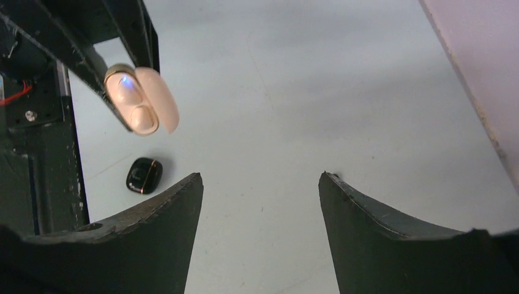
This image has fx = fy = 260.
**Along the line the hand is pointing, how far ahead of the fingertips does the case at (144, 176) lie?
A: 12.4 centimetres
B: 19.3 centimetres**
A: 12.4 centimetres

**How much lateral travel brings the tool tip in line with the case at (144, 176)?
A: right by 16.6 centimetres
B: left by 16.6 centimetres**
B: left by 16.6 centimetres

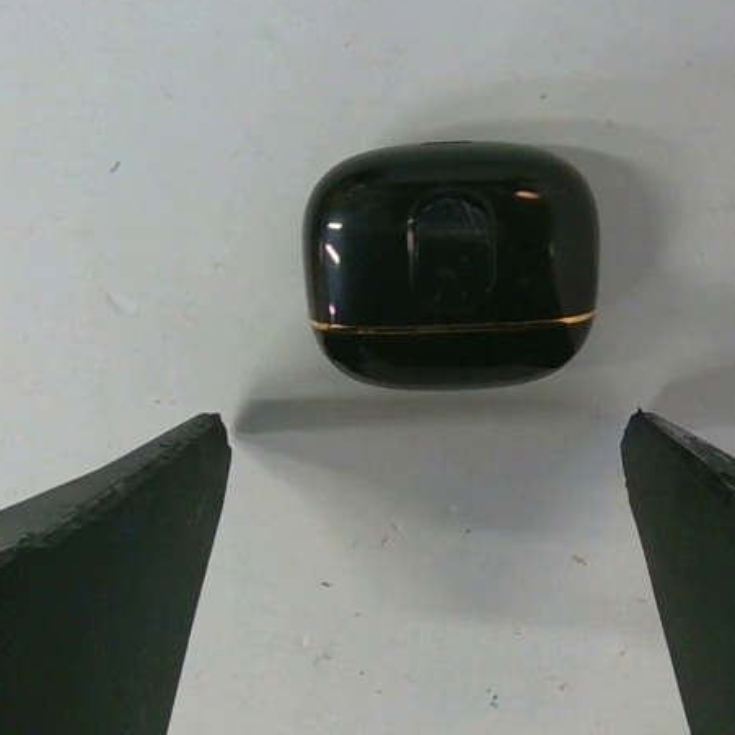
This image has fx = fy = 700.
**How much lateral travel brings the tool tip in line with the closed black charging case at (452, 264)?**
right by 0.5 centimetres

